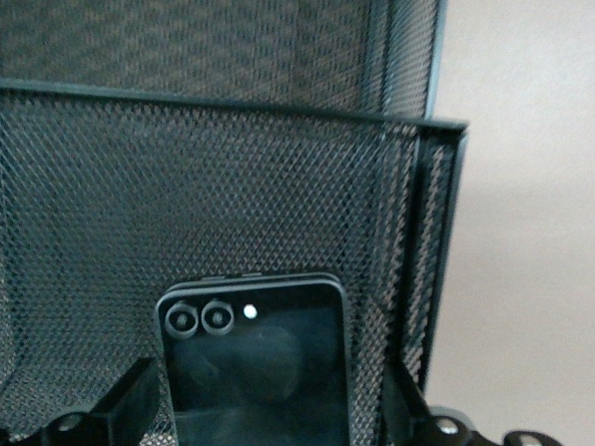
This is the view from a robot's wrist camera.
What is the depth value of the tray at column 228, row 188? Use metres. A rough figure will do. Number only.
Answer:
0.26
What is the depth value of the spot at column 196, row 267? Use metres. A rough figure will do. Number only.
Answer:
0.27
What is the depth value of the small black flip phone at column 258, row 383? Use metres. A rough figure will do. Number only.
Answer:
0.15
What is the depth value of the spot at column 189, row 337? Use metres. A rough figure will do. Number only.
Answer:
0.15
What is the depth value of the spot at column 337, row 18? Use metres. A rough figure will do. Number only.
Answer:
0.25
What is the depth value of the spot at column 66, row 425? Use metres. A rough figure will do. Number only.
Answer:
0.10
